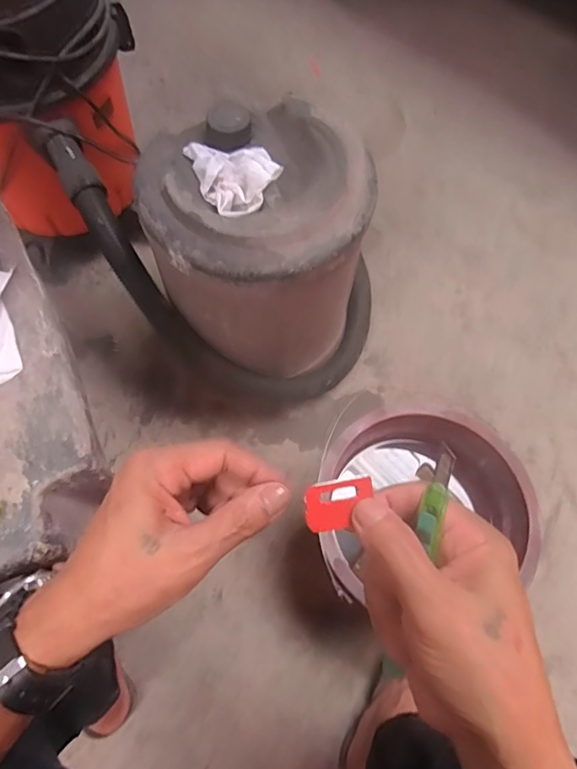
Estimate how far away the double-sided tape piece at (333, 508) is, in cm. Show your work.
Endpoints: (304, 496), (372, 496)
True span ≈ 3.6 cm
Span in the image = 372 - 304 = 68 px
Focal length ≈ 500 px
Distance from the camera = focal length × true span / span in the image = 500 × 3.6 / 68 = 26.5 cm
